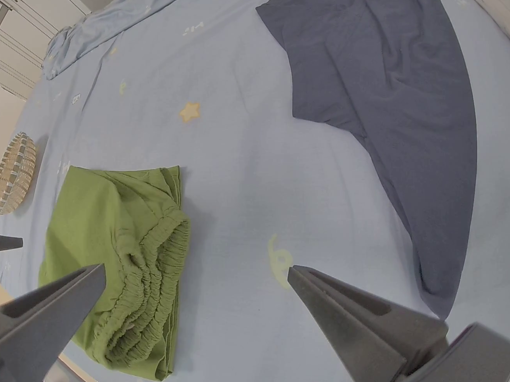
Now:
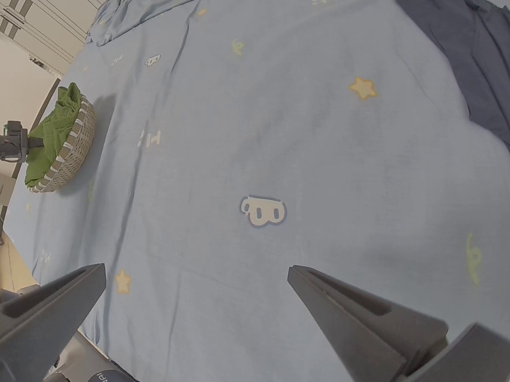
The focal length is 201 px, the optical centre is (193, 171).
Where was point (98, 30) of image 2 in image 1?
[48, 64]
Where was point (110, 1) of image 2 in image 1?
[58, 35]
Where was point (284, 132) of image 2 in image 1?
[130, 157]
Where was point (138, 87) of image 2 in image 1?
[63, 123]
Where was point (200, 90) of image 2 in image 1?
[94, 127]
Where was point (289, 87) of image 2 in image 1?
[141, 120]
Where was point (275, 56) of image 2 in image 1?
[141, 92]
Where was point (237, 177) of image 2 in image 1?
hidden
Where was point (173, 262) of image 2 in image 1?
hidden
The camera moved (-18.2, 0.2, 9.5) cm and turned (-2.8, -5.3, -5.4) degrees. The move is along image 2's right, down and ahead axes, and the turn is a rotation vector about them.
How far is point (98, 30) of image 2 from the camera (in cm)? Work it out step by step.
In image 1: (48, 64)
Lens distortion: too large to triangulate
Depth by eye ≈ 79.7 cm
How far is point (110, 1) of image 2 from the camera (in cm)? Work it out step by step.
In image 1: (58, 35)
Lens distortion: too large to triangulate
Depth by eye ≈ 80.9 cm
